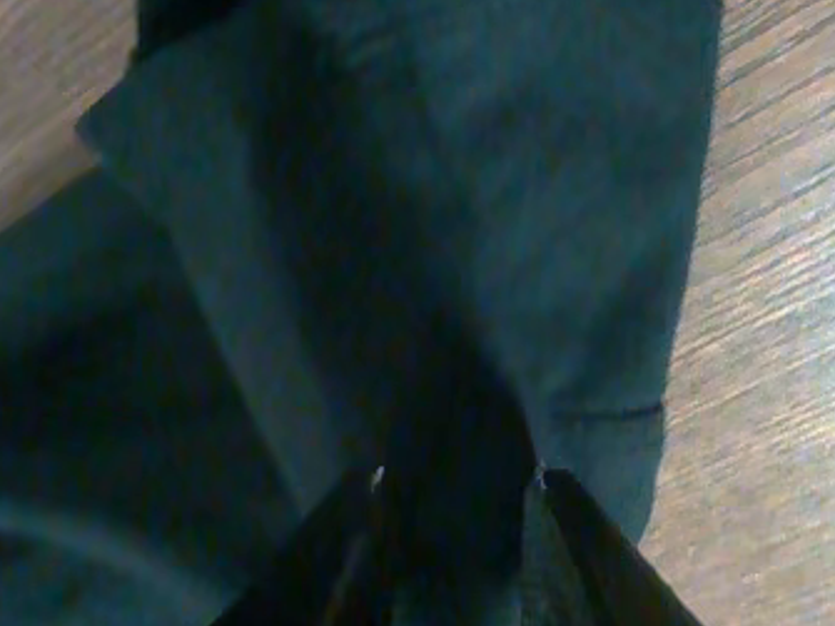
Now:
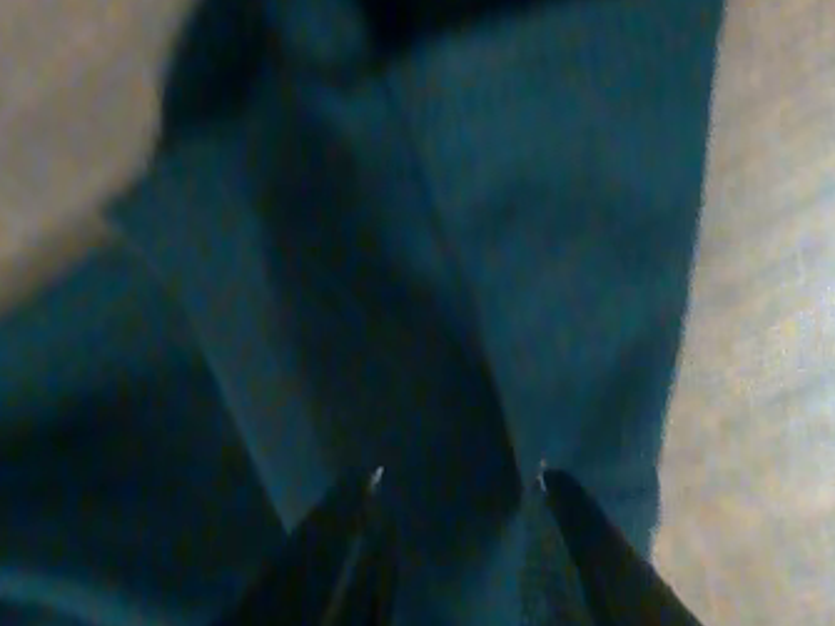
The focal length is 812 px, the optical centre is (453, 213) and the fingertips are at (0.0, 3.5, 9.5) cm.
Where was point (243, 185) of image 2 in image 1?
[226, 98]
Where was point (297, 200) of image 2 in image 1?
[285, 115]
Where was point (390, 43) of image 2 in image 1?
out of view
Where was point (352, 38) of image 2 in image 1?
out of view
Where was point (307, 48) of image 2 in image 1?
out of view
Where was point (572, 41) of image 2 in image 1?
out of view
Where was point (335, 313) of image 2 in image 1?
[327, 235]
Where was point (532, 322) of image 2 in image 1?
[532, 243]
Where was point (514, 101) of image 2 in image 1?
[515, 4]
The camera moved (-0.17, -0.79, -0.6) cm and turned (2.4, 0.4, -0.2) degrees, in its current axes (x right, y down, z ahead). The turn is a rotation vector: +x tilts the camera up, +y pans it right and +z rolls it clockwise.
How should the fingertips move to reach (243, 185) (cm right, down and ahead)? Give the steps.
Match in image 1: (226, 98)
Lens distortion: small
Corrected for the turn = (226, 98) rotated by (-2.4, -0.4, 0.2) degrees = (221, 132)
Parallax in y = 132 - 185 = -53 px
Pixels from centre = 132 - 213 = -81 px
Depth = (focal length * move down - pixels from centre * move ahead) / parallax = (812 * (-0.79) - (-81) * (-0.6)) / (-53) = (-641.48 - 48.6) / (-53) = -690.08 / (-53) = 13.0 cm
Right of the camera = (x - centre x) * depth / focal length = (243 - 453) * 13.0 / 812 = -3.4 cm
Down from the camera = (y - centre y) * depth / focal length = (185 - 213) * 13.0 / 812 = -0.4 cm
From the fingertips = (right, down, depth) - fingertips = (-3.4, -0.4, 13.0) - (0.0, 3.5, 9.5) = (-3.4, -3.9, 3.5) cm
If I closed now, would that point be between the fingertips? no
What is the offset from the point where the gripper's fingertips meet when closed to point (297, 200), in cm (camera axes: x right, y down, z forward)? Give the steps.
Match in image 1: (285, 115)
Lens distortion: small
Corrected for the turn = (285, 115) rotated by (-2.4, -0.4, 0.2) degrees = (280, 149)
Parallax in y = 149 - 200 = -51 px
Pixels from centre = 149 - 213 = -64 px
Depth = (focal length * move down - pixels from centre * move ahead) / parallax = (812 * (-0.79) - (-64) * (-0.6)) / (-51) = (-641.48 - 38.4) / (-51) = -679.88 / (-51) = 13.3 cm
Right of the camera = (x - centre x) * depth / focal length = (297 - 453) * 13.3 / 812 = -2.6 cm
Down from the camera = (y - centre y) * depth / focal length = (200 - 213) * 13.3 / 812 = -0.2 cm
From the fingertips = (right, down, depth) - fingertips = (-2.6, -0.2, 13.3) - (0.0, 3.5, 9.5) = (-2.6, -3.7, 3.8) cm
If I closed now, would that point be between the fingertips? no
